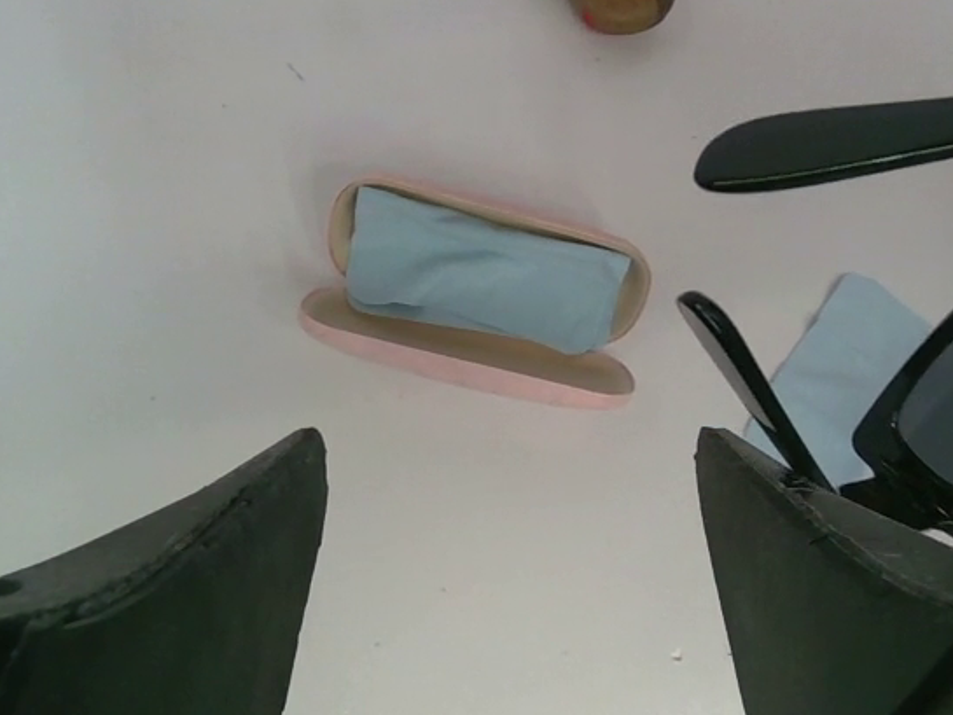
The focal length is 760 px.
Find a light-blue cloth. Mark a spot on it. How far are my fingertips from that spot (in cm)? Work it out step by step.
Where the fingertips would meet: at (511, 449), depth ≈ 14.9 cm
Light-blue cloth: at (457, 271), depth ≈ 37.4 cm
Forward = object depth − fingertip depth = 37.4 − 14.9 = 22.5 cm
Right of the fingertips ≈ -3.0 cm
Down from the fingertips ≈ -6.2 cm
Distance = √(forward² + right² + down²) = √(22.5² + (-3.0)² + (-6.2)²) = 23.5 cm
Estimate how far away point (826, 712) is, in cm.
8.8
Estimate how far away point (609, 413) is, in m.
0.392
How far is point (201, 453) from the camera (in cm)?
34.8
